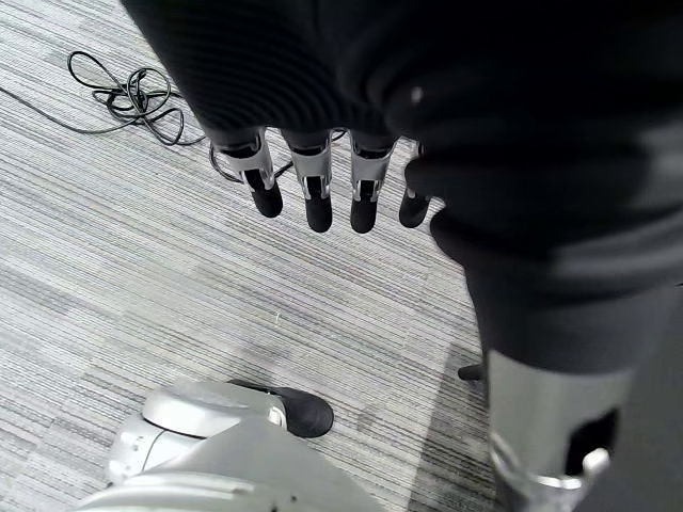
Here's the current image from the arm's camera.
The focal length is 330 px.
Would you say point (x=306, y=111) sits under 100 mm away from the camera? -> Yep.
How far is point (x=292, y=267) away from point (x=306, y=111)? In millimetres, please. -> Roughly 501 mm.
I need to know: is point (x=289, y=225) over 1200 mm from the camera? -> Nope.
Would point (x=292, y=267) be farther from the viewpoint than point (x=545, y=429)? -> Yep.
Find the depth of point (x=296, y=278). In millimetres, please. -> Roughly 562 mm.
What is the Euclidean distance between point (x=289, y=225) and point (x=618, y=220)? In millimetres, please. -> Roughly 574 mm.
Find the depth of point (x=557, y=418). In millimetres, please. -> Roughly 61 mm.
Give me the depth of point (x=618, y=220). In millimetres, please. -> Roughly 42 mm.
